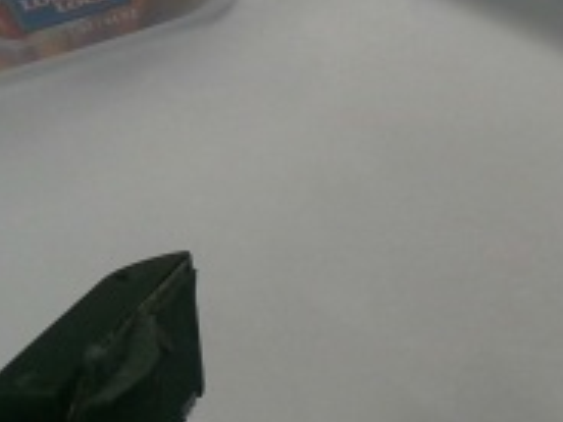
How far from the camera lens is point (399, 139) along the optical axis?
0.209m

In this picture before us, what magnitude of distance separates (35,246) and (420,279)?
11.2cm

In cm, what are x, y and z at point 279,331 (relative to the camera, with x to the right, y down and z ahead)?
(0.0, 3.2, 17.8)

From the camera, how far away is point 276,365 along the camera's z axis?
0.566ft

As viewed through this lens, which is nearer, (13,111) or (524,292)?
(524,292)

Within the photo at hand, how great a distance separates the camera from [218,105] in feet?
0.752

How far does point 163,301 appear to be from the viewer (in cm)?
9.0

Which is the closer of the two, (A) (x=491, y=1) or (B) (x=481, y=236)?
(B) (x=481, y=236)

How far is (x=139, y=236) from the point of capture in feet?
0.666

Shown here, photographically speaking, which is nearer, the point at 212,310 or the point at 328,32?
the point at 212,310

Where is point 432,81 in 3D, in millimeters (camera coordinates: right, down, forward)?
(51, -44, 220)

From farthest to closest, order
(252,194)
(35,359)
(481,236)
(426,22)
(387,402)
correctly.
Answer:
(426,22) > (252,194) > (481,236) > (387,402) > (35,359)

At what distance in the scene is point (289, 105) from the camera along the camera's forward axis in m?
0.224

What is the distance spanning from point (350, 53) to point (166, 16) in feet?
0.216

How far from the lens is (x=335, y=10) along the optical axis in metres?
0.248

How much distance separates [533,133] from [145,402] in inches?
6.32

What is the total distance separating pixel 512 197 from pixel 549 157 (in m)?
0.020

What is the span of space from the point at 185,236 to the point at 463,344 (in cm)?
8.6

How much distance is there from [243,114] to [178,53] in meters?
0.040

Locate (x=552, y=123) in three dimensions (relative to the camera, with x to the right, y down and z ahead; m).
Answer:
(0.086, -0.028, 0.202)

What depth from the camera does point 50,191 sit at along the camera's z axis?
0.218m

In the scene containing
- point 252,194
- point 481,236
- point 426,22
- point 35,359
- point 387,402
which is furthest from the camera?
point 426,22

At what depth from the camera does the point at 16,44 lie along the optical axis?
0.235 meters
